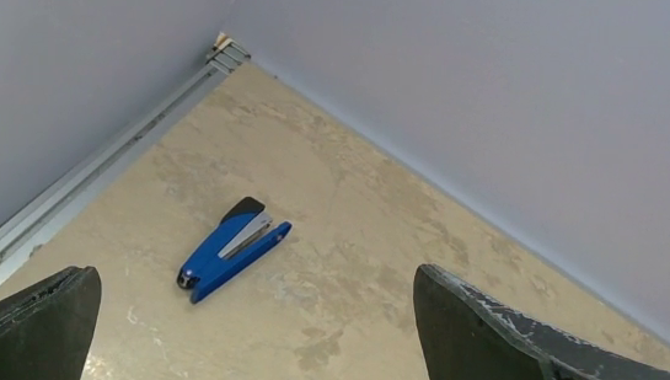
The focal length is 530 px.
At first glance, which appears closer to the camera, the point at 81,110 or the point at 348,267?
the point at 81,110

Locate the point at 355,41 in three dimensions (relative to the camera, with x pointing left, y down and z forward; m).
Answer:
(-0.029, -0.224, 0.802)

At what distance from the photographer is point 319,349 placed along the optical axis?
0.56 meters

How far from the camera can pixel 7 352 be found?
9.2 cm

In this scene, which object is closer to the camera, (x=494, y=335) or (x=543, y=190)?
(x=494, y=335)

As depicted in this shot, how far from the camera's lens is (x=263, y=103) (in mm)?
784

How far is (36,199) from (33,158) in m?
0.06

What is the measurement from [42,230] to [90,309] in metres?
0.42

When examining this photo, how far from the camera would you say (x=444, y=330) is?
0.12 metres

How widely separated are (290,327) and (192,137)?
27.4cm

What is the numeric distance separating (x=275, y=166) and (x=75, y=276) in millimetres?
586

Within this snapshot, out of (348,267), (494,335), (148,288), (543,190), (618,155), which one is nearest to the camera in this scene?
(494,335)

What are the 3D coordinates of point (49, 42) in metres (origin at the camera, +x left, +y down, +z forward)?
(0.227, -0.117, 0.397)

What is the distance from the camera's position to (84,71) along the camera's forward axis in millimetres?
475

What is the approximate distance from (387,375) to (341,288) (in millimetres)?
110

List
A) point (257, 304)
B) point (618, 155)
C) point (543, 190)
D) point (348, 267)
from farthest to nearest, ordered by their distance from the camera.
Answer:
point (543, 190) → point (618, 155) → point (348, 267) → point (257, 304)

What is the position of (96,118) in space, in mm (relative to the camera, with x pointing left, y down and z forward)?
(265, -79, 561)

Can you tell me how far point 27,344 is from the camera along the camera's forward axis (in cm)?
9.9

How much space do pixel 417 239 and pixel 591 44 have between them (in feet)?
1.11

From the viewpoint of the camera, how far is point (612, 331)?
85.9 centimetres

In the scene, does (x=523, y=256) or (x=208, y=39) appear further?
(x=523, y=256)

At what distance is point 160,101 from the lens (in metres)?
0.70

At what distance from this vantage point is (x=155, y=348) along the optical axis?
1.545 feet
